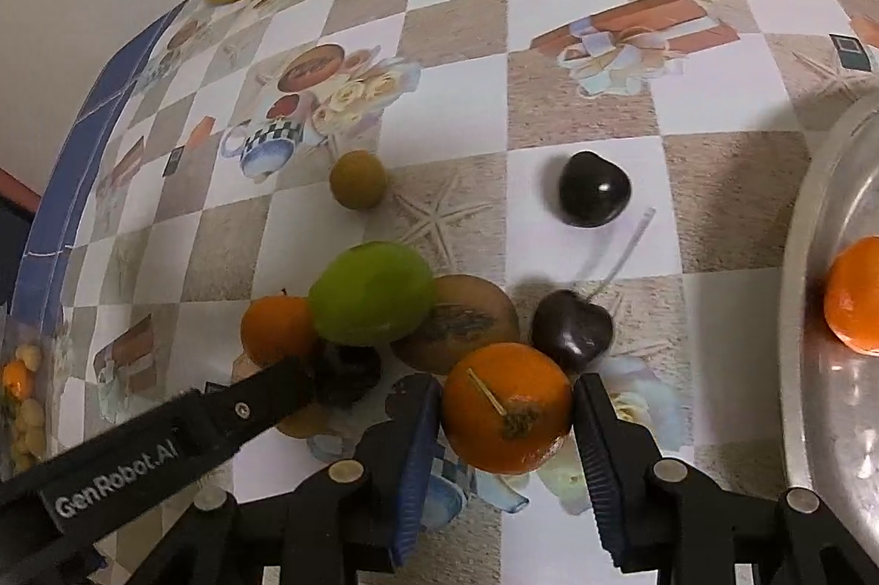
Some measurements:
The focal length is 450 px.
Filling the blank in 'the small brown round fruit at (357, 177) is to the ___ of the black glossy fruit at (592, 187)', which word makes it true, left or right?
Left.
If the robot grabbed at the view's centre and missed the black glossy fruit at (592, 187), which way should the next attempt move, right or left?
Right.
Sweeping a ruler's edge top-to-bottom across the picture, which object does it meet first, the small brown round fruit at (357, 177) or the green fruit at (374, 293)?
The small brown round fruit.
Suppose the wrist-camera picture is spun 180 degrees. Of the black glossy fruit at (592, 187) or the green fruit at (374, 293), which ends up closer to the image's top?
The green fruit.
